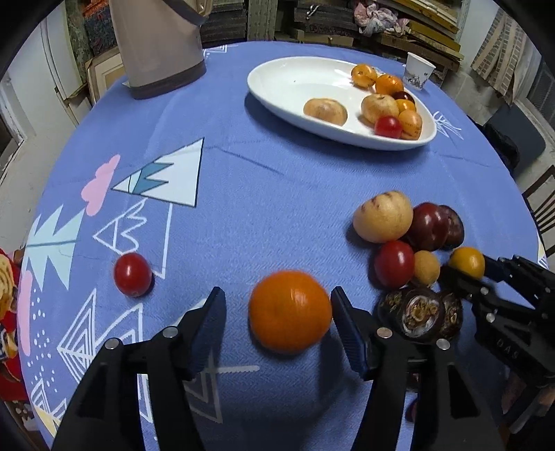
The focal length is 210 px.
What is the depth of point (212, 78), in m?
0.289
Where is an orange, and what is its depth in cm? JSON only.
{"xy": [290, 311], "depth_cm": 9.7}
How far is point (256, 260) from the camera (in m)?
0.149
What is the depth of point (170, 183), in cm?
17.8
